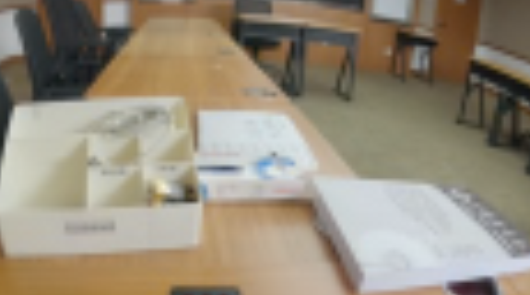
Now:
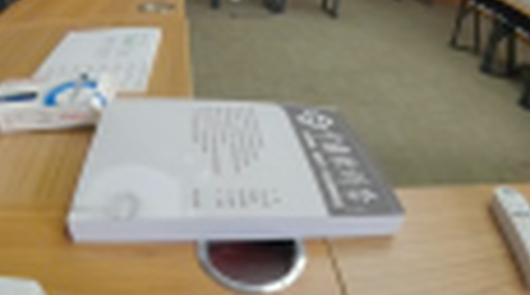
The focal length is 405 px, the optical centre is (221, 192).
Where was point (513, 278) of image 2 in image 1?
out of view
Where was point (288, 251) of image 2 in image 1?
[488, 284]
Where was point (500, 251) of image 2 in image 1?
out of view
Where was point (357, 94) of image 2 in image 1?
[383, 174]
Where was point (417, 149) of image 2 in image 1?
hidden
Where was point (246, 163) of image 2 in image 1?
[448, 227]
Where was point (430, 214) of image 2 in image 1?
out of view
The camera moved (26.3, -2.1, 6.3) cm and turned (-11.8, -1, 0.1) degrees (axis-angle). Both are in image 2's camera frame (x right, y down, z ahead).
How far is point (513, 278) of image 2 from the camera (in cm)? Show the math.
Match in image 1: out of view, so can't triangulate
Estimated depth ~ 30.2 cm
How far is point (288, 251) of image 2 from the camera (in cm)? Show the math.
Match in image 1: (488, 284)
Lens distortion: too large to triangulate
Estimated depth ~ 32.3 cm
